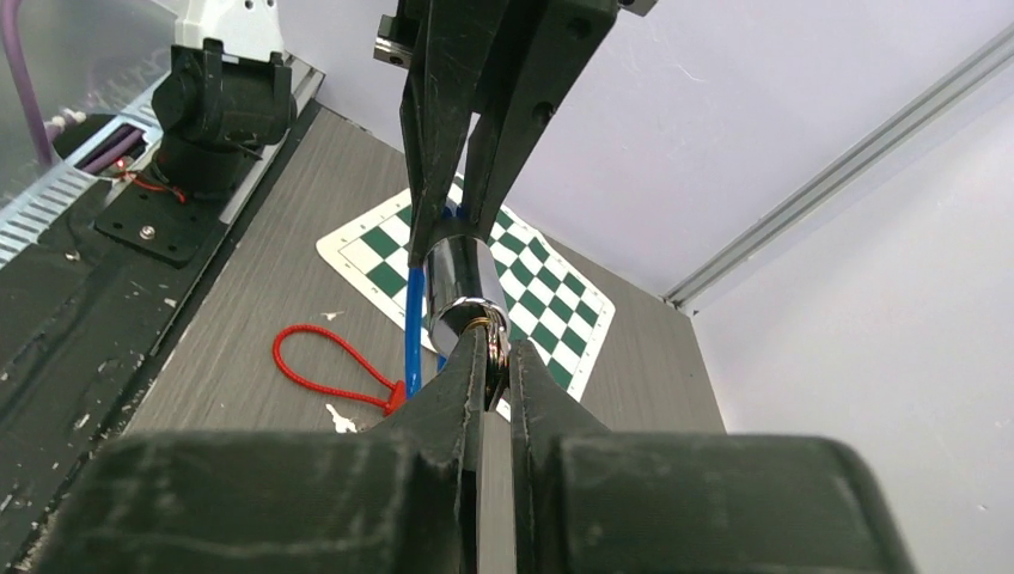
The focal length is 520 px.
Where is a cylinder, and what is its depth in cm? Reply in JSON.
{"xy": [466, 298], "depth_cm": 15.1}
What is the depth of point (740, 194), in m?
0.852
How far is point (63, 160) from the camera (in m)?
0.420
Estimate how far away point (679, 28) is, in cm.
67.2
